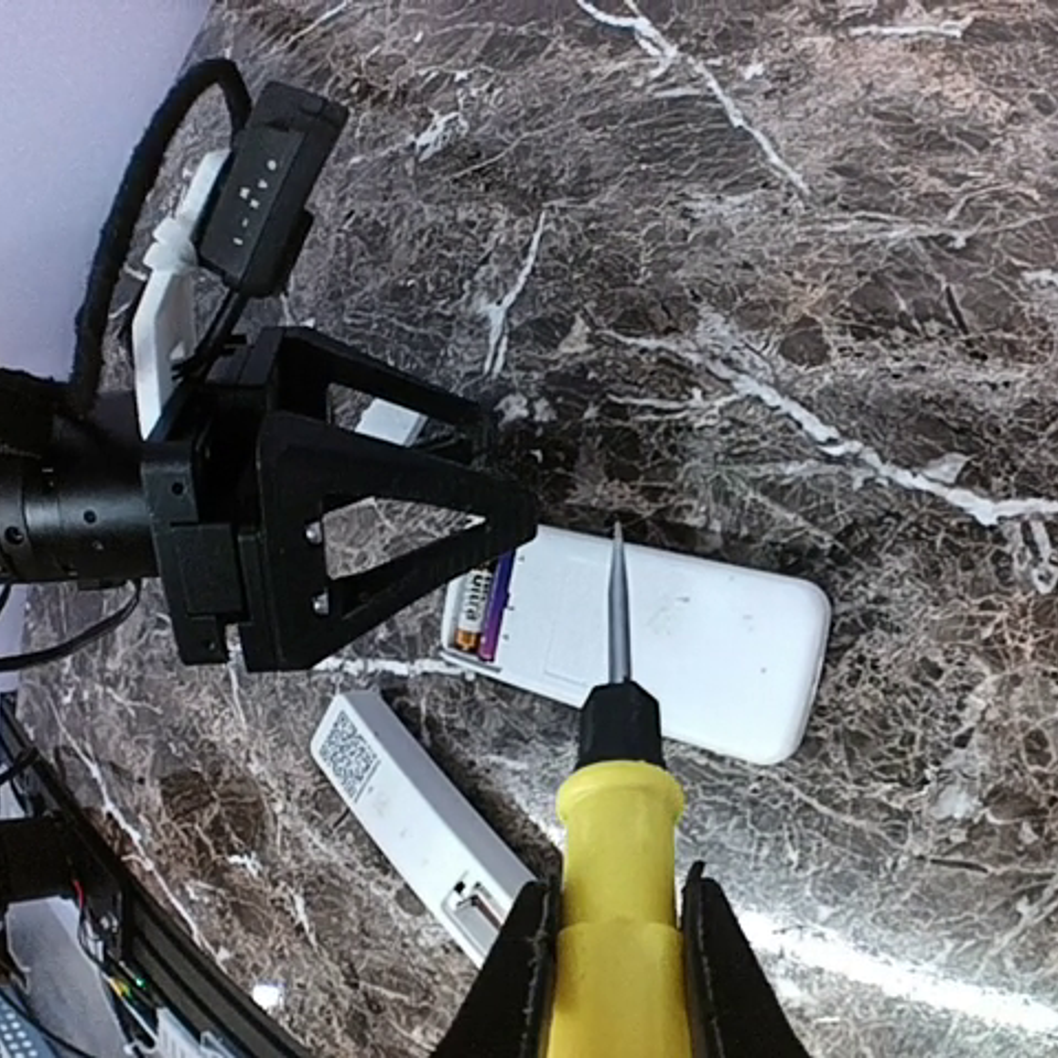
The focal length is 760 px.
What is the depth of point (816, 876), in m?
0.206
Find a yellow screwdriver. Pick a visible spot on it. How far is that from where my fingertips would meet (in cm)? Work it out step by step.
Where the fingertips would meet: at (621, 913), depth ≈ 9.4 cm
Yellow screwdriver: at (622, 1008), depth ≈ 6.3 cm
Ahead = object depth - fingertip depth = 6.3 - 9.4 = -3.1 cm
Right of the fingertips ≈ 0.0 cm
Down from the fingertips ≈ -0.6 cm
Distance = √(ahead² + right² + down²) = √((-3.1)² + 0.0² + (-0.6)²) = 3.2 cm
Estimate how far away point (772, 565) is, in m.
0.226
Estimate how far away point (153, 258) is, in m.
0.149
